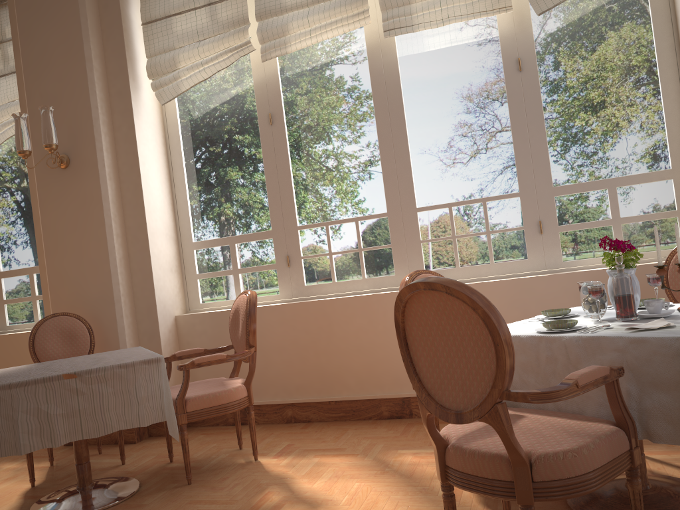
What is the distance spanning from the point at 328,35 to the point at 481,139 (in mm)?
1173

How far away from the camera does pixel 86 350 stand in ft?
12.4

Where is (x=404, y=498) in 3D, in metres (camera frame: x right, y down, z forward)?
(0.27, 0.99, 2.46)

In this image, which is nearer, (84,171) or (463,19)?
(463,19)

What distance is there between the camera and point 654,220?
338cm

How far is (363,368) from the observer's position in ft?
12.4

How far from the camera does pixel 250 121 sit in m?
4.15

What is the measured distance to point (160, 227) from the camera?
4163 mm

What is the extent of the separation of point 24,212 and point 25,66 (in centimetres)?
124

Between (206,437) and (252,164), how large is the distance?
6.17 ft

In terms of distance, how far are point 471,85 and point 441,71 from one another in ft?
0.70

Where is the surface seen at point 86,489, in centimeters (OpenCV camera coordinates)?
(-126, 112, 292)

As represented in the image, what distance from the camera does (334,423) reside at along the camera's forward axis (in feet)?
12.5

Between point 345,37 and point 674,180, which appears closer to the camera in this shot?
point 674,180

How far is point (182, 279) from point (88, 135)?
3.87 feet

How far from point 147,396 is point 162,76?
242 centimetres

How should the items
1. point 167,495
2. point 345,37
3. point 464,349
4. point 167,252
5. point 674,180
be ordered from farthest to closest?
1. point 167,252
2. point 345,37
3. point 674,180
4. point 167,495
5. point 464,349

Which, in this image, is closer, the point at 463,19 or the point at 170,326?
the point at 463,19

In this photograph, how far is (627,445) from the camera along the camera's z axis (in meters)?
1.69

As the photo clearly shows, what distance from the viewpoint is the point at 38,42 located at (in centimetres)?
408

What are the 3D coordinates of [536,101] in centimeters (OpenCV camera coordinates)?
(118, -97, 355)

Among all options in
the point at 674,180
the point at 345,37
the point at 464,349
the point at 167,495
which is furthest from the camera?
the point at 345,37

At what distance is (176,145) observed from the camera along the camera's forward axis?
4330 mm
